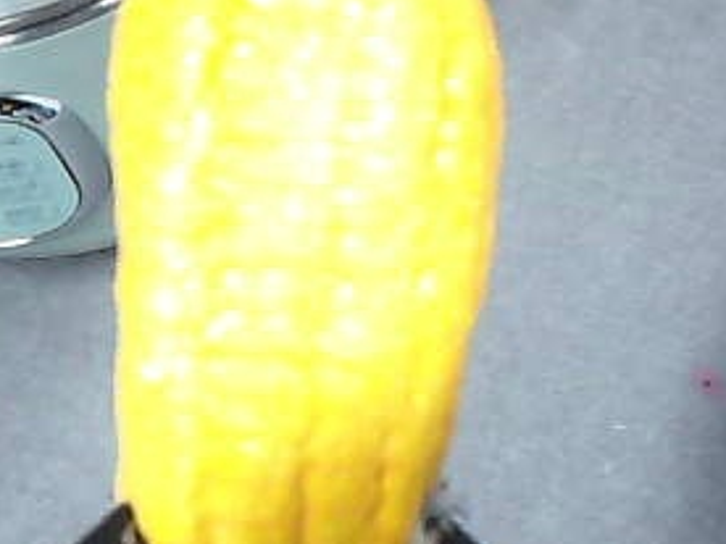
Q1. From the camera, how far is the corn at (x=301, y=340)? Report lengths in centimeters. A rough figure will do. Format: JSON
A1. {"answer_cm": 11}

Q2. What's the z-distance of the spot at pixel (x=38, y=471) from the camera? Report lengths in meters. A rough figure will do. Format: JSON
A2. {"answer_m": 0.40}

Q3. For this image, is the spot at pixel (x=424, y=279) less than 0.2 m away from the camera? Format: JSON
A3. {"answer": true}

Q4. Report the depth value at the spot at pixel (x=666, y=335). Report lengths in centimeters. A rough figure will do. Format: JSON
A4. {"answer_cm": 41}

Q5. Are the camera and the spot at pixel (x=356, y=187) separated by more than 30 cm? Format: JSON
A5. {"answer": false}

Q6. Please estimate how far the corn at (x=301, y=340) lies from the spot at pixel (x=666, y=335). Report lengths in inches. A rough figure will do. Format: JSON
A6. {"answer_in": 13}

